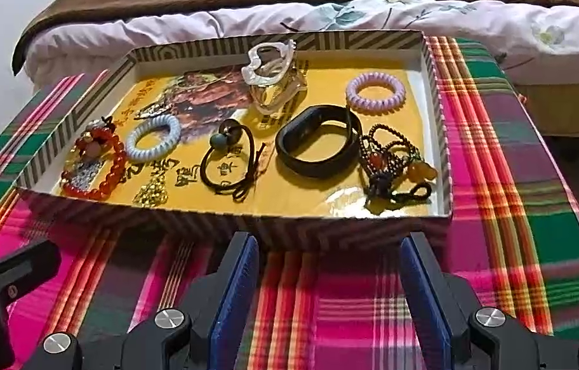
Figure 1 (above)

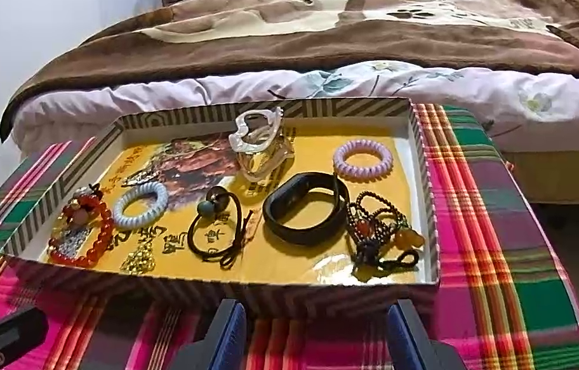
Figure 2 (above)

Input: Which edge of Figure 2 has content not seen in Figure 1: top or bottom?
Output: Top
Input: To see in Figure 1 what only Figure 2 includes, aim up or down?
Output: Up
